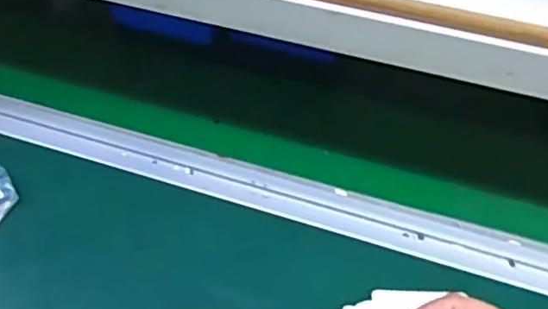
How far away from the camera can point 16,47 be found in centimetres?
66.0

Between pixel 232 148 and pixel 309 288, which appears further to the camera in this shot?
pixel 232 148

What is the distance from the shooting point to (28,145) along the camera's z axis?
583mm

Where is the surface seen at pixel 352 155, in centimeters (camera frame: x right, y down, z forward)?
(7.5, 0.1, 61.9)

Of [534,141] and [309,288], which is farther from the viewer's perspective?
[534,141]

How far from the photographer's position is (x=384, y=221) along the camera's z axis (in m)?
0.576

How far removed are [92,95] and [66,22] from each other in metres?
0.084

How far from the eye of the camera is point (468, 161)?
0.623 m

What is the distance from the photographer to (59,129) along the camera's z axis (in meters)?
0.607

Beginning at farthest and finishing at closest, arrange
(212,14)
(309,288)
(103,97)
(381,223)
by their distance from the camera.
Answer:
(103,97) → (381,223) → (309,288) → (212,14)

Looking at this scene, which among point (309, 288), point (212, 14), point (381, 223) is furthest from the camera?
point (381, 223)

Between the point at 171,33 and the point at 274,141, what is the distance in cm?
15.8

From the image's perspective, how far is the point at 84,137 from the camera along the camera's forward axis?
0.604 metres

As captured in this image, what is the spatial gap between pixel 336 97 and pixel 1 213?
32.7cm

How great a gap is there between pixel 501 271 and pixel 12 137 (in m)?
0.456

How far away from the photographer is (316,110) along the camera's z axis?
0.620 m

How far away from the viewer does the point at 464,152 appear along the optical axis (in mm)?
624

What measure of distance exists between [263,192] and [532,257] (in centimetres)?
23.7

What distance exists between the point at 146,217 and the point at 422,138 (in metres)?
0.273

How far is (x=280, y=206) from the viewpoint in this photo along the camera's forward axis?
57.0cm

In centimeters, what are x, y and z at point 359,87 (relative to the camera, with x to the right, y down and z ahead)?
(8.2, -6.5, 62.2)

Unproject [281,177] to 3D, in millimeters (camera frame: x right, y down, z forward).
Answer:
(7, 21, 595)

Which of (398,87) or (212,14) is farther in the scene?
(398,87)
